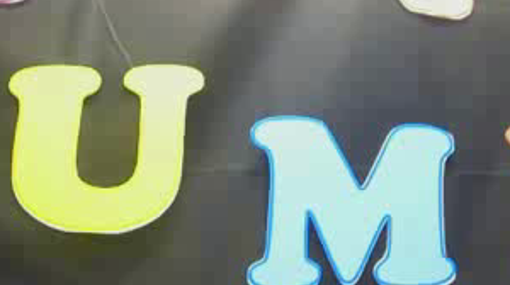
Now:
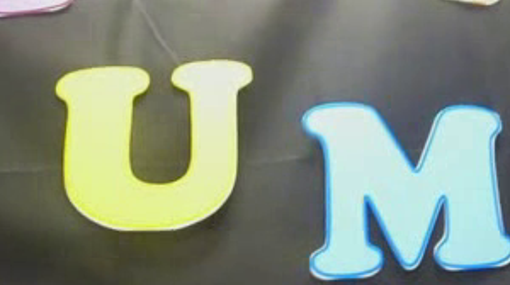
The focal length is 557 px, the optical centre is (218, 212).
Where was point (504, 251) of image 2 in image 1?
[444, 273]
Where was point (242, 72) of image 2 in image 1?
[195, 77]
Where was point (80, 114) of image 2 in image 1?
[31, 112]
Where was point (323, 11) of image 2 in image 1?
[285, 17]
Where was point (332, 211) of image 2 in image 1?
[273, 224]
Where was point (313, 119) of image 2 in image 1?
[262, 130]
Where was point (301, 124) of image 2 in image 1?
[250, 135]
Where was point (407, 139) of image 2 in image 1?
[355, 156]
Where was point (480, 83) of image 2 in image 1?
[437, 101]
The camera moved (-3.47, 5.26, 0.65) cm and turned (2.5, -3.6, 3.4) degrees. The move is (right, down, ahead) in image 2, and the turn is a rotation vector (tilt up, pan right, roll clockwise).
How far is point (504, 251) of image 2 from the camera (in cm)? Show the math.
Match in image 1: (444, 273)
Lens distortion: too large to triangulate
Depth ~ 81.6 cm
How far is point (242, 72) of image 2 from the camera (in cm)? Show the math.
Match in image 1: (195, 77)
Lens distortion: too large to triangulate
Depth ~ 90.4 cm
